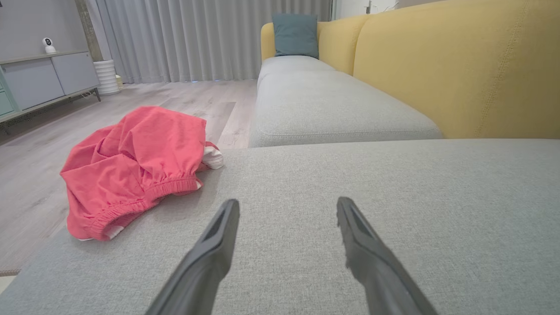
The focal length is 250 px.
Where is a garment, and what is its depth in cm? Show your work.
Position in the image: (134, 165)
Opposite edges: (69, 204), (205, 127)
Span in the image = sqrt((205 - 69)^2 + (204 - 127)^2) = 156 px
True span: about 19.8 cm
Depth = focal length * true span / span in the image = 250 * 19.8 / 156 = 31.7 cm
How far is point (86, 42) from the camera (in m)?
2.709
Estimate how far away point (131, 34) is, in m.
3.191
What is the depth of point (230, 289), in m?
0.218
